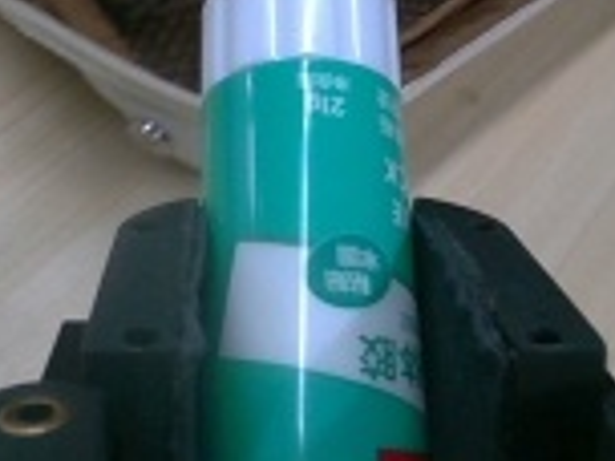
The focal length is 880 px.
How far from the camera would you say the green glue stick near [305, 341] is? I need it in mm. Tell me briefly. Looking through the camera, the green glue stick near [305, 341] is about 89mm away.
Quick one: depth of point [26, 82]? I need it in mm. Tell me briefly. In camera coordinates, point [26, 82] has a depth of 204mm.
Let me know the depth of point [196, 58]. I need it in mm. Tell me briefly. The z-distance from the camera to point [196, 58] is 183mm.
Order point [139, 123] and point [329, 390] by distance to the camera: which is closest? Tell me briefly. Of point [139, 123] and point [329, 390], the shallower in depth is point [329, 390].
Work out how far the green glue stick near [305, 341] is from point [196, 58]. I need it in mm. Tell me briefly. Going straight from the green glue stick near [305, 341] to point [196, 58] covers 108mm.
